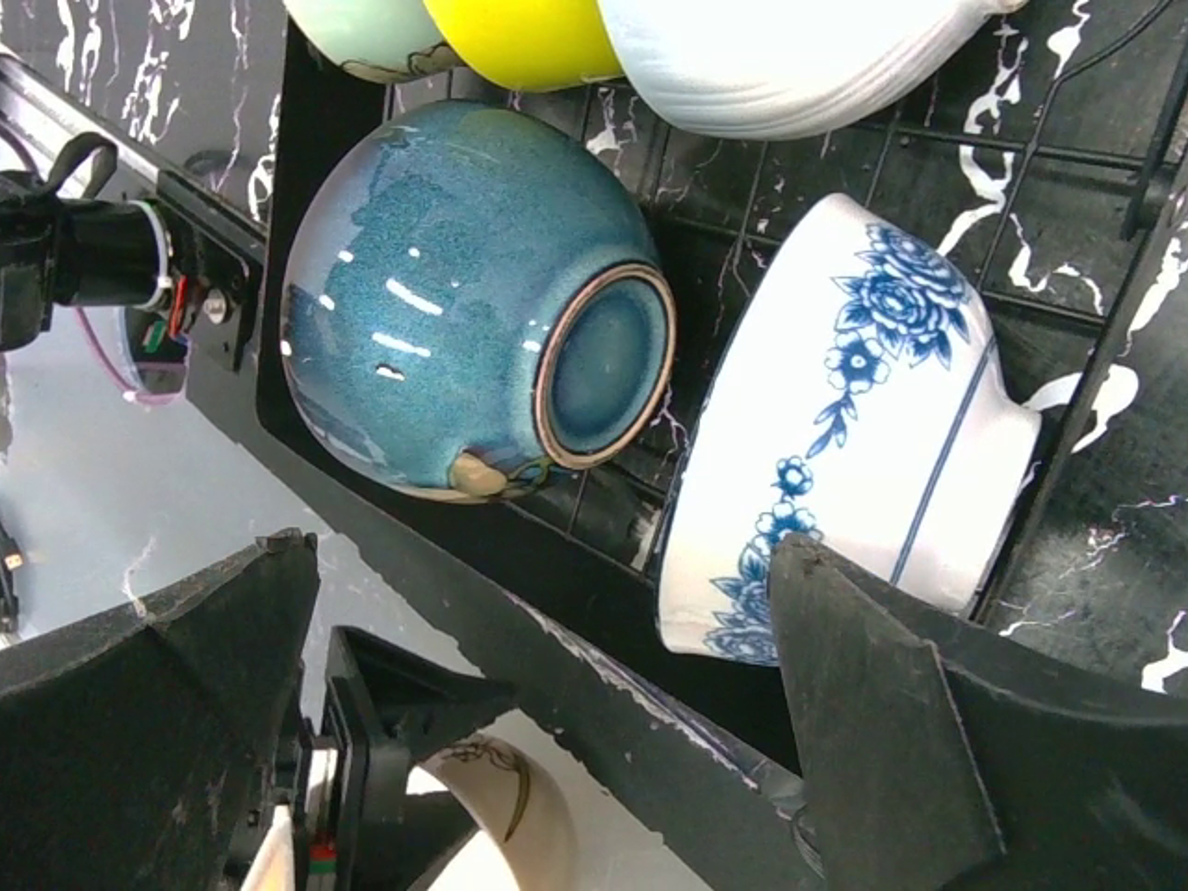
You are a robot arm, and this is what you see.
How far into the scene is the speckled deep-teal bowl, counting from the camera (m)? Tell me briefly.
The camera is separated from the speckled deep-teal bowl by 0.197 metres.
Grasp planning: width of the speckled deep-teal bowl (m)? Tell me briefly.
For the speckled deep-teal bowl, the width is 0.105 metres.
